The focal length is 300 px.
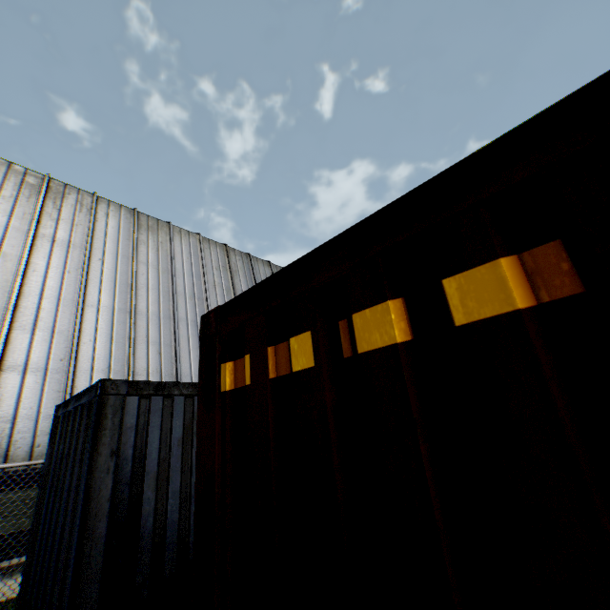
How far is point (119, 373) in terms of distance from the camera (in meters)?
8.93

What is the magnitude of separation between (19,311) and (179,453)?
7.38m

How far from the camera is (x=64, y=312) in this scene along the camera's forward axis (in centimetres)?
880

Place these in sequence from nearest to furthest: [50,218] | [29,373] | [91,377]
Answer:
1. [29,373]
2. [91,377]
3. [50,218]

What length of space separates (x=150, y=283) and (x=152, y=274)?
1.51 ft

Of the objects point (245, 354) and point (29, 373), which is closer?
point (245, 354)

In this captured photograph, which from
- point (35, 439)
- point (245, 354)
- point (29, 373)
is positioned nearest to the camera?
point (245, 354)

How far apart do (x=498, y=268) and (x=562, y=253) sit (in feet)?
0.49

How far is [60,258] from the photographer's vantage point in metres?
9.55

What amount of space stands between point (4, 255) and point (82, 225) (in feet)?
8.80

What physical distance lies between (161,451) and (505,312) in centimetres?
427

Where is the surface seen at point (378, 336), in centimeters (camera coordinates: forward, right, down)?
(112, 27, 12)

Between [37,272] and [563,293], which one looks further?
[37,272]

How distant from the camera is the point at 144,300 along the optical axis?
10789 millimetres

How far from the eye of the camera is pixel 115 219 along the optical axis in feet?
38.9

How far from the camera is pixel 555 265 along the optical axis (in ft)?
2.69

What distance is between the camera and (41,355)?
7.88 metres

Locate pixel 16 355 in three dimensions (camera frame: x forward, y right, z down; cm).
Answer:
(752, -711, 126)

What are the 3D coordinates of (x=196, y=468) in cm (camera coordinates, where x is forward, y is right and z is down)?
(175, -62, 94)

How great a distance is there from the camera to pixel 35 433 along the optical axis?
7.00m

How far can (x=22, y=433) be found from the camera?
685cm

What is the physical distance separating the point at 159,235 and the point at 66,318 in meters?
5.43

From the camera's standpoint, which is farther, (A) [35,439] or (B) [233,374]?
(A) [35,439]
